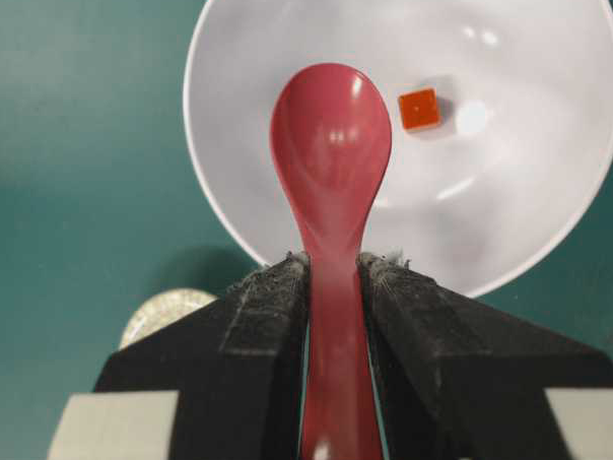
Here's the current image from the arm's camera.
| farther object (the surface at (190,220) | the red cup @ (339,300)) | Red cup not found. |
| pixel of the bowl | (530,190) |
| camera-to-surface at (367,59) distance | 0.284 meters. |
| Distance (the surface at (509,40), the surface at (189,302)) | 0.170 meters. |
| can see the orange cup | Nope. |
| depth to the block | 0.268 meters. |
